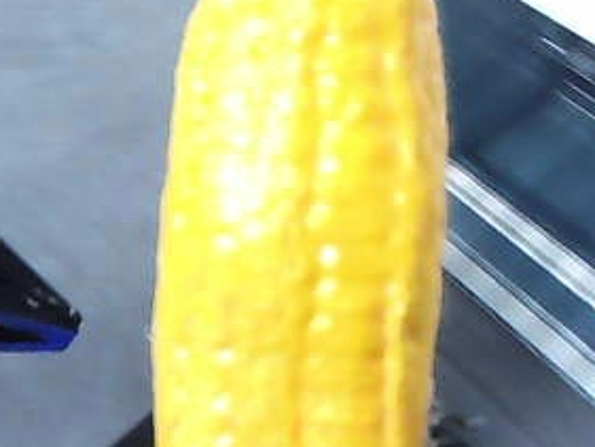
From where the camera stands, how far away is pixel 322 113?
9.9cm

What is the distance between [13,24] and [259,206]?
2.081 ft

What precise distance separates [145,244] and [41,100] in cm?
15.1

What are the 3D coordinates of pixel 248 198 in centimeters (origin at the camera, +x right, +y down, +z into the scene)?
(-0.5, -0.3, 9.9)

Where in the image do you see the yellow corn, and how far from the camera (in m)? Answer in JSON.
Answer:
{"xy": [305, 238], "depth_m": 0.098}

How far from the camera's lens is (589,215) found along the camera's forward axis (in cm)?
45.3

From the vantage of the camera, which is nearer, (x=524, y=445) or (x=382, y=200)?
(x=382, y=200)

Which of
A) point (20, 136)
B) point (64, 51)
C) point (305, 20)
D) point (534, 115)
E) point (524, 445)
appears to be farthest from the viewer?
point (64, 51)

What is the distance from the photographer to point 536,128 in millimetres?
496

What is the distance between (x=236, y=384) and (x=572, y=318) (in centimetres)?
37.9

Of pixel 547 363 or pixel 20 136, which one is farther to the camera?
pixel 20 136

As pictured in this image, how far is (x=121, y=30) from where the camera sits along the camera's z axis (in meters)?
0.661

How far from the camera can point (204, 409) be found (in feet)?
0.331

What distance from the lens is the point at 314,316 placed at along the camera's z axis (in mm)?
98

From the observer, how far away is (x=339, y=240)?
9.8 cm

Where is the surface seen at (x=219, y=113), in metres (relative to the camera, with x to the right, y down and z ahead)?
(-0.008, -0.012, 0.102)

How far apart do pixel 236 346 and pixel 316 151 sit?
0.072 feet

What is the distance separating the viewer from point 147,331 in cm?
51.2
